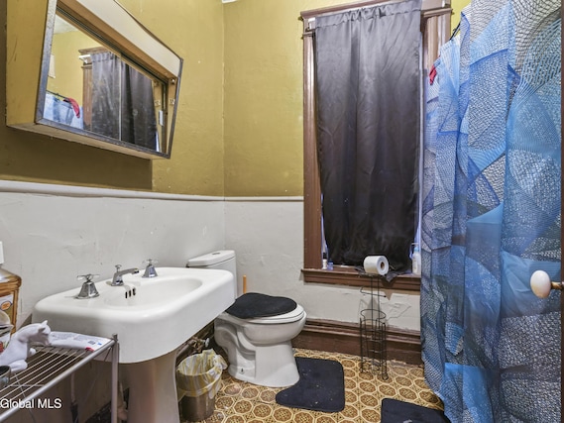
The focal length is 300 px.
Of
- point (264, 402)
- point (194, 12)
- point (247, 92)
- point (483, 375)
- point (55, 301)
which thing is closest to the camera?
point (55, 301)

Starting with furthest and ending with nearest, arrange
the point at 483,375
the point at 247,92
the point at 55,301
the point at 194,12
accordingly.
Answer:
the point at 247,92 > the point at 194,12 > the point at 483,375 > the point at 55,301

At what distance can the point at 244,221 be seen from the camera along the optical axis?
7.14 feet

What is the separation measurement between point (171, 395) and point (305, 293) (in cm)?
115

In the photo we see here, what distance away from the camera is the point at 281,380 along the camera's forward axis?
1.64 m

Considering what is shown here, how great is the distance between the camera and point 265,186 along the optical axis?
2.14 meters

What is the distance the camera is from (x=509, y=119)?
2.93 feet

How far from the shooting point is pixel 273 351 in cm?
168

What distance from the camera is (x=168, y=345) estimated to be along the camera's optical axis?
81 centimetres

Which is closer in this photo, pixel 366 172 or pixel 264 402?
pixel 264 402

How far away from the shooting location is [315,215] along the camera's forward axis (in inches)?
80.9

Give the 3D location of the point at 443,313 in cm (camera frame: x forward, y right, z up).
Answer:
(142, 77, -48)

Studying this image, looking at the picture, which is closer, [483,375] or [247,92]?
[483,375]

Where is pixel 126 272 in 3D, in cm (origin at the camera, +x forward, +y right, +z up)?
(116, -61, -24)

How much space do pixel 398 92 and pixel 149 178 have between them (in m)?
1.54

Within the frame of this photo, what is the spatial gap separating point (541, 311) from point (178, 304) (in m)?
0.98

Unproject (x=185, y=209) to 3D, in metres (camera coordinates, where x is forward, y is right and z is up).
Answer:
(1.72, -0.56, 0.01)

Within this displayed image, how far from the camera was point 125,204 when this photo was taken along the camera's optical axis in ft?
4.19

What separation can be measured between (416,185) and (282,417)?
149cm

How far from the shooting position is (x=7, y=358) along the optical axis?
24.8 inches

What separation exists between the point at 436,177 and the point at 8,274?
5.58 ft

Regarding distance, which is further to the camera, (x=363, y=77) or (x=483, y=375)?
(x=363, y=77)

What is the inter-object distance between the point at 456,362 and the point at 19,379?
1.51m
